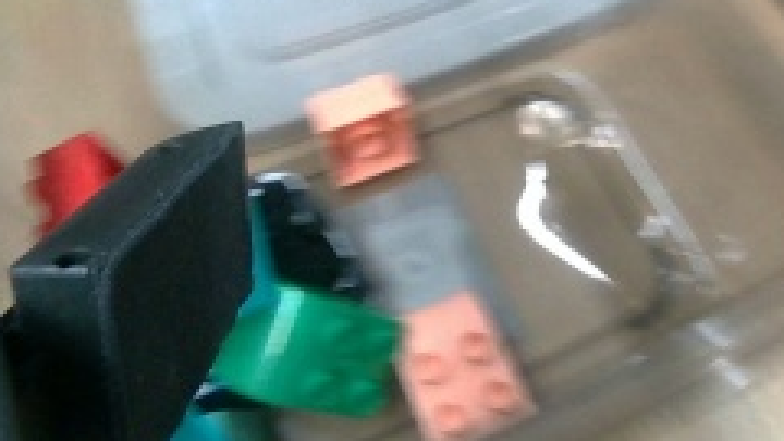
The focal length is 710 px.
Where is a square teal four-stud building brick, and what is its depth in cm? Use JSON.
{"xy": [308, 354], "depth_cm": 20.4}
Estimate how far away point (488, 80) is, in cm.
30.2
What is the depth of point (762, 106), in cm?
29.9
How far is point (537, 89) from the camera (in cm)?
30.1
